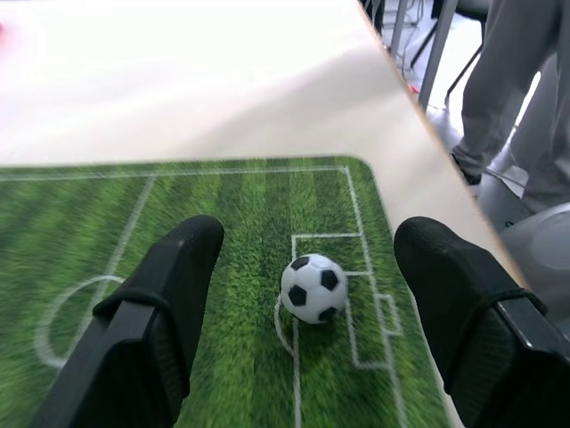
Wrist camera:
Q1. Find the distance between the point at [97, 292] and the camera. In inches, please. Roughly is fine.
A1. 6 in

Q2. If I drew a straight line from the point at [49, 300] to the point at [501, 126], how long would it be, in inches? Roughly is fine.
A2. 45 in

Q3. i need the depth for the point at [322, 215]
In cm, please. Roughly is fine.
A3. 17 cm

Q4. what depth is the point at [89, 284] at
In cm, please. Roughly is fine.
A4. 15 cm

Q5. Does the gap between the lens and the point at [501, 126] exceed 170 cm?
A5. no

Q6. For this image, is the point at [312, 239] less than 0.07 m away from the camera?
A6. no

